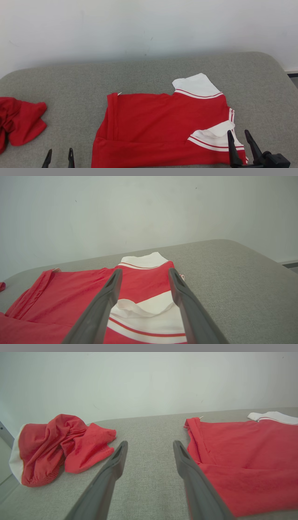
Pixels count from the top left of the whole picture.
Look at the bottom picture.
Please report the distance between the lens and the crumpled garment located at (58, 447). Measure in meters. Around 0.244 m
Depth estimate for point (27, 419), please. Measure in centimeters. Around 64.3 cm
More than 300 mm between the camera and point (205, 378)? Yes
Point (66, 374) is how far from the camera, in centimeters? Around 52.7 cm
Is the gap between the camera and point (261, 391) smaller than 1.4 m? Yes
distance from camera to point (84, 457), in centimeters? Around 23.8 cm
